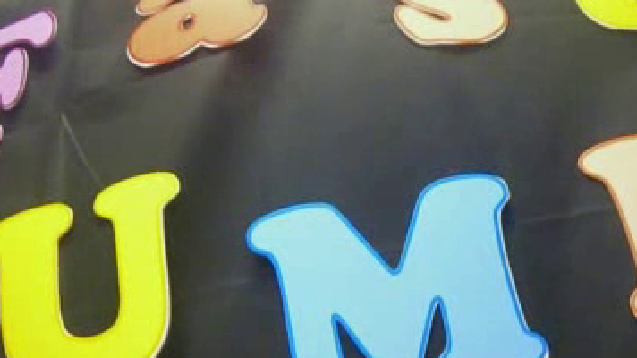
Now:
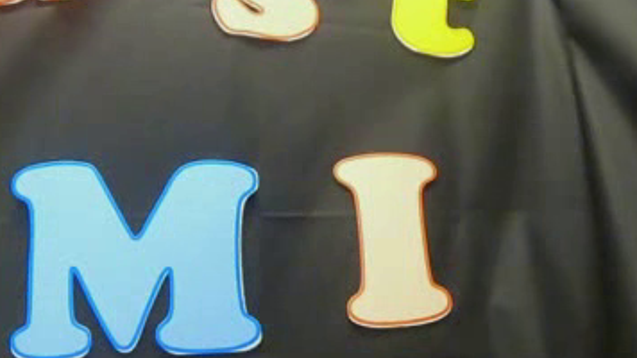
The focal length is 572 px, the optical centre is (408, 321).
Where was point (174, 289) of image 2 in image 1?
[447, 318]
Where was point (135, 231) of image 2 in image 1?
[392, 265]
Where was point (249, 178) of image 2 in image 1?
[498, 187]
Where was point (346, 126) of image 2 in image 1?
[576, 116]
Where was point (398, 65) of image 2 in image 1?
[602, 45]
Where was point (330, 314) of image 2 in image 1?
[614, 315]
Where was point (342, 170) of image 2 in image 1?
[588, 162]
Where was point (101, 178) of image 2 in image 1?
[341, 216]
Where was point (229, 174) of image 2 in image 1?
[477, 187]
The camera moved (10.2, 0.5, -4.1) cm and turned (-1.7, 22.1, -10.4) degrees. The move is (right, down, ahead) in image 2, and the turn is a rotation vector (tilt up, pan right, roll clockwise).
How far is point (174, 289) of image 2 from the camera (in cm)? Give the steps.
In image 1: (447, 318)
Lens distortion: too large to triangulate
Depth by eye ≈ 72.8 cm
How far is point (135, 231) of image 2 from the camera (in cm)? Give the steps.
In image 1: (392, 265)
Lens distortion: too large to triangulate
Depth by eye ≈ 70.7 cm
